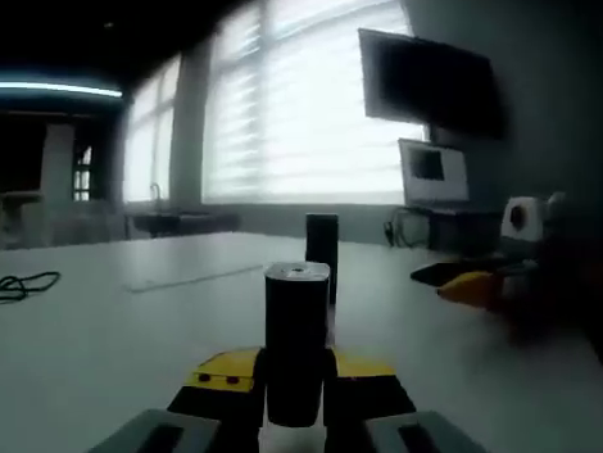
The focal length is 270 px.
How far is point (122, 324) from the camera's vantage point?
0.257m

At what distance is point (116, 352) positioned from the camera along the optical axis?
0.639 ft

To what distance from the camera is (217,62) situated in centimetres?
208.3

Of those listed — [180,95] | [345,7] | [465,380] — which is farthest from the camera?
[180,95]

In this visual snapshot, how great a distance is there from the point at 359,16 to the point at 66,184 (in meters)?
5.114

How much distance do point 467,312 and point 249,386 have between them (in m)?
0.345

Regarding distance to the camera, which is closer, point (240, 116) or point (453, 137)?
point (453, 137)

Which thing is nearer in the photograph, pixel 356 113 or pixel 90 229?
pixel 90 229

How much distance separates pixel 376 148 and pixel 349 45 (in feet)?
2.247

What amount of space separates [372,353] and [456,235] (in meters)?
0.972

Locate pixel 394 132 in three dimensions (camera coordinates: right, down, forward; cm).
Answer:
(47.3, -46.9, 125.8)

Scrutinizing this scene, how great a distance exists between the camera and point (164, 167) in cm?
264.1

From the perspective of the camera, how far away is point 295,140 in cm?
162.6

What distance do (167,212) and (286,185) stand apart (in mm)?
1617

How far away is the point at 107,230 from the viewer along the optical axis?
1.038 metres

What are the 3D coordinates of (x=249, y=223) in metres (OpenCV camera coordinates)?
(-0.365, -0.019, 1.891)

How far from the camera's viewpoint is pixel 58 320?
222 millimetres

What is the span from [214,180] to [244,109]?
2.042 feet

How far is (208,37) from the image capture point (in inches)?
85.52

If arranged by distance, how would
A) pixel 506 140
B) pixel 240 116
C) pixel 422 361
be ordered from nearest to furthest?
pixel 422 361
pixel 506 140
pixel 240 116

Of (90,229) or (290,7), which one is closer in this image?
(90,229)

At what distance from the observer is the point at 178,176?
2466 mm

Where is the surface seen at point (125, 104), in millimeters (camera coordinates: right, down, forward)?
(-2927, -2096, 3541)
